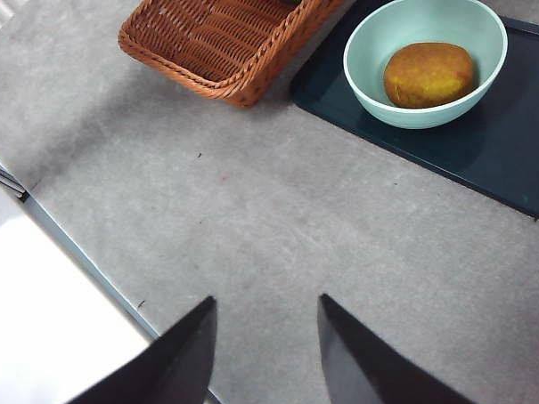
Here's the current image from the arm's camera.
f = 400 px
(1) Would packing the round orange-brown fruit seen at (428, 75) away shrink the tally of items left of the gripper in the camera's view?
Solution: no
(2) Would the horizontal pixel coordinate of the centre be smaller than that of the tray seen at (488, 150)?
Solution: yes
